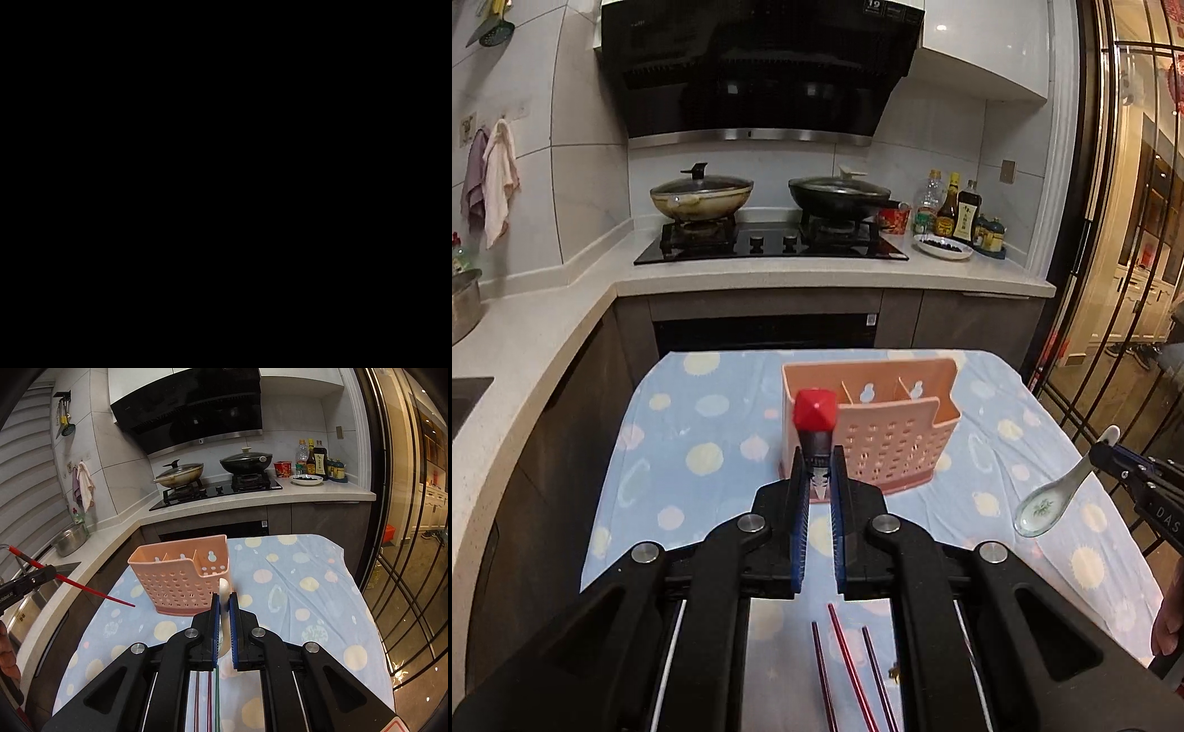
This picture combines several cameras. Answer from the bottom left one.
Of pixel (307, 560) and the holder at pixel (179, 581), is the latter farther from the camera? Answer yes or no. No
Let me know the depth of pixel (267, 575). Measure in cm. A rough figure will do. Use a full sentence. The estimated depth of pixel (267, 575) from the camera is 41 centimeters.
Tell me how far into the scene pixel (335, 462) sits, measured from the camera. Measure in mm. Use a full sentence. The range from the camera to pixel (335, 462) is 839 millimeters.
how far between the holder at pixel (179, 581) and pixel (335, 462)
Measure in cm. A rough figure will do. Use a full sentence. distance from the holder at pixel (179, 581) to pixel (335, 462) is roughly 116 centimeters
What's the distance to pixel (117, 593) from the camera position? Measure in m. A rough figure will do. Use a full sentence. In this image, the depth of pixel (117, 593) is roughly 0.45 meters.
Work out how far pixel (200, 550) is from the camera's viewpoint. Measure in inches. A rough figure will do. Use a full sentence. From the lens, pixel (200, 550) is about 13 inches away.
